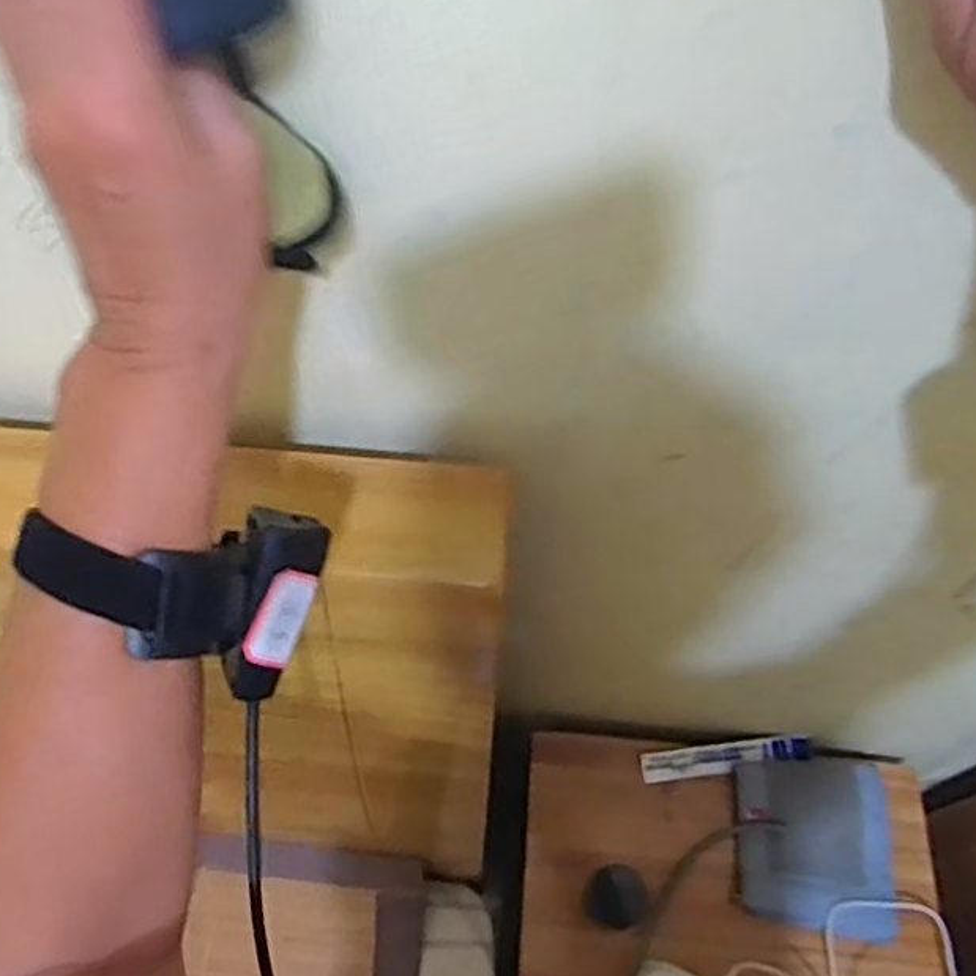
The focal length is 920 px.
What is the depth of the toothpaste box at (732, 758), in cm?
96.3
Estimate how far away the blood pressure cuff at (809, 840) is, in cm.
91.2
